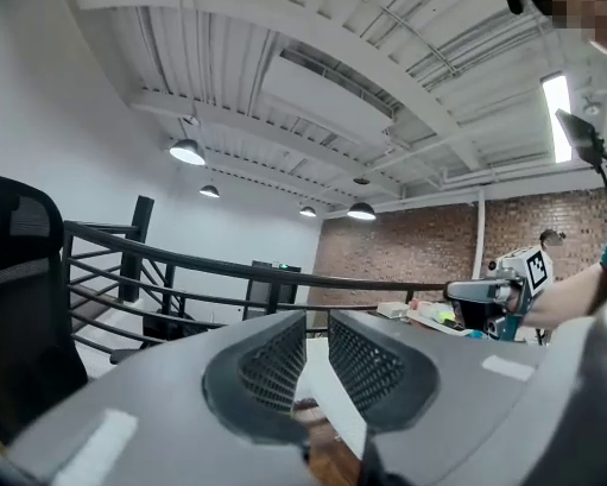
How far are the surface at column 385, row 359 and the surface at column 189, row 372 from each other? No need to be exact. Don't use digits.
Eight centimetres

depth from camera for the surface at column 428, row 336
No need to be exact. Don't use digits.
Six centimetres

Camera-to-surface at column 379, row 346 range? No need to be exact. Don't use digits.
Seven centimetres

